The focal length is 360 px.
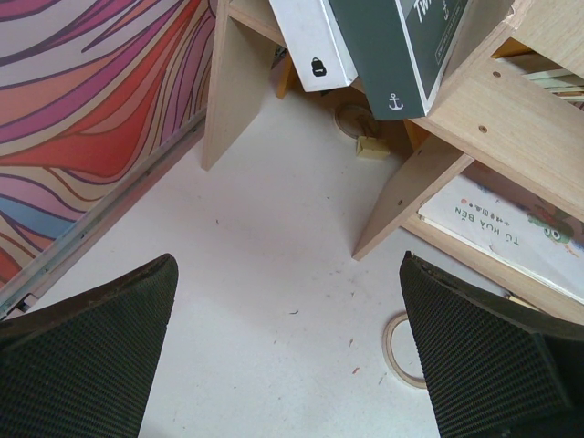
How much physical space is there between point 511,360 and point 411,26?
21.3 centimetres

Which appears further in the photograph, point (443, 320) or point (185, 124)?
point (185, 124)

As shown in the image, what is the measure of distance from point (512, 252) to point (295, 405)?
300 millimetres

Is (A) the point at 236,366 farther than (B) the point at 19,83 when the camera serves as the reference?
Yes

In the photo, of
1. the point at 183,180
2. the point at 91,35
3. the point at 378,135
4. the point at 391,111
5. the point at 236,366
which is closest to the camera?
the point at 391,111

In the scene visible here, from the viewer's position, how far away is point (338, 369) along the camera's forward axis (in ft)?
1.41

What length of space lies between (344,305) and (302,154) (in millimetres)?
244

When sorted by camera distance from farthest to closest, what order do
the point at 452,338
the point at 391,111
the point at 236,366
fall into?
the point at 236,366, the point at 391,111, the point at 452,338

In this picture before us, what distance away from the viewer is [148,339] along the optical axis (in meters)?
0.12

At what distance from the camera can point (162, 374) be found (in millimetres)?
378

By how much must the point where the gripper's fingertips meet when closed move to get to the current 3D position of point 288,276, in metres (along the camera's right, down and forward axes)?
(-0.003, 0.057, 0.319)

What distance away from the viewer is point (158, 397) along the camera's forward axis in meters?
0.37

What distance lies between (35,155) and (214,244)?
213 millimetres

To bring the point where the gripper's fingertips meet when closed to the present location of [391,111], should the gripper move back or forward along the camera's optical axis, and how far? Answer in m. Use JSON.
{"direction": "forward", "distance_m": 0.115}

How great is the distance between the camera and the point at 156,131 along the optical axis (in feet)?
1.73

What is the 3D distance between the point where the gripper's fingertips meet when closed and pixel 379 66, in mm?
161

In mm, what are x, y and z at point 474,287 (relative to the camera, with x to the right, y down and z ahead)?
(53, 20, 104)

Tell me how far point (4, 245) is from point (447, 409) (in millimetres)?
453

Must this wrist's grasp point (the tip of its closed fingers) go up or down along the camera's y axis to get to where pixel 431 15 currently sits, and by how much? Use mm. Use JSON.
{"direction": "up", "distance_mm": 160}

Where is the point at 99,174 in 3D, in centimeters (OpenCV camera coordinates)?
(-25.1, -5.7, 46.3)

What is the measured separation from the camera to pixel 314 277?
1.563 feet

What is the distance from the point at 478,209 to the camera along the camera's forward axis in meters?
0.42

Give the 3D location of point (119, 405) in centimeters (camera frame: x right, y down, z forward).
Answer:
(-4.8, 5.2, 9.9)

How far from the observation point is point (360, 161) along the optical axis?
59.8 cm

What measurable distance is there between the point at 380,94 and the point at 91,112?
1.034 ft

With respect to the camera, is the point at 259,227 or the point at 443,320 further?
the point at 259,227

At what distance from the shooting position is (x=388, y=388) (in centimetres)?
43.3
